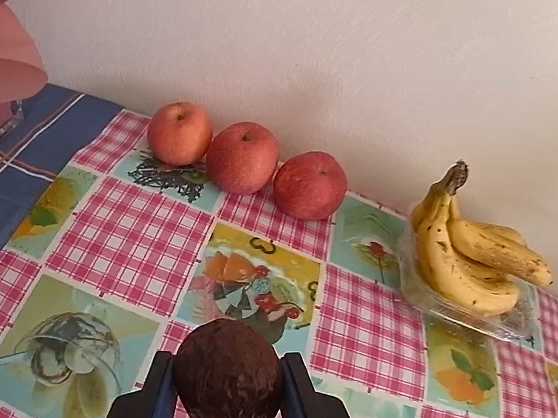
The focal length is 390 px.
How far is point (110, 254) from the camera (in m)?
0.337
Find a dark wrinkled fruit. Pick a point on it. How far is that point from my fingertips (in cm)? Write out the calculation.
Where the fingertips would meet: at (222, 360), depth ≈ 13.1 cm
Dark wrinkled fruit: at (228, 378), depth ≈ 10.2 cm
Forward = object depth - fingertip depth = 10.2 - 13.1 = -2.9 cm
Right of the fingertips ≈ 0.2 cm
Down from the fingertips ≈ -0.3 cm
Total distance = sqrt(forward^2 + right^2 + down^2) = sqrt((-2.9)^2 + 0.2^2 + (-0.3)^2) = 2.9 cm
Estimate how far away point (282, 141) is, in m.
0.456
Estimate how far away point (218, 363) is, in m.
0.104
